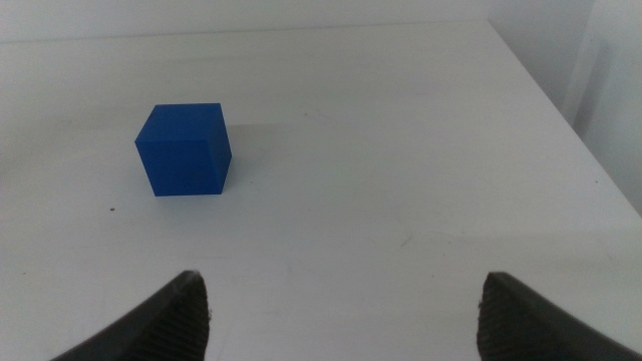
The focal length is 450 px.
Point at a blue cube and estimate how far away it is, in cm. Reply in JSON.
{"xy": [185, 148], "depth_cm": 32.0}
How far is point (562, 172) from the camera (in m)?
0.351
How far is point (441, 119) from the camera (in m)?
0.418
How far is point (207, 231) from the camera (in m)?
0.320
